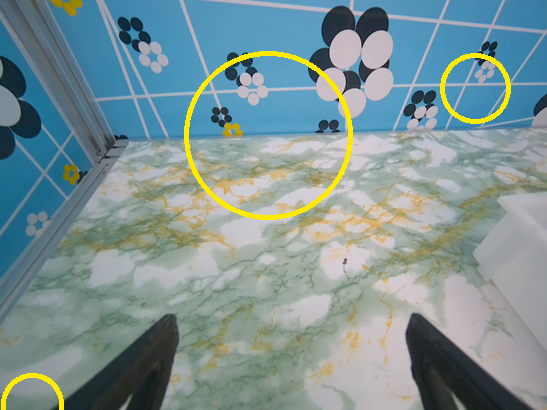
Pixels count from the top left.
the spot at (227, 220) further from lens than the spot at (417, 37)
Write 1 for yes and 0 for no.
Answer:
0
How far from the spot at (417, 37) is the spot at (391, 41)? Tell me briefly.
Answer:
I'd say 45 mm.
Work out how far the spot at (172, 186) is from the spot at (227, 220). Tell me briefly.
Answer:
Best guess: 103 mm.
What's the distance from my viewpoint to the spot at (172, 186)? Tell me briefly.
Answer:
Roughly 337 mm from the viewpoint.
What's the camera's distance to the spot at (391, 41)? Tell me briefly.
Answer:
360 mm or so.
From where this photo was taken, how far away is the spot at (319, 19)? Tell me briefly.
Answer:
Roughly 335 mm from the viewpoint.
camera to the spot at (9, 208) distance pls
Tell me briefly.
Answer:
It's about 306 mm away.
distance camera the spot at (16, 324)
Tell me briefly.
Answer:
The depth is 223 mm.
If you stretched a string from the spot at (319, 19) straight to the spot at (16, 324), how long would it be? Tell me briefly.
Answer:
Somewhere around 473 mm.
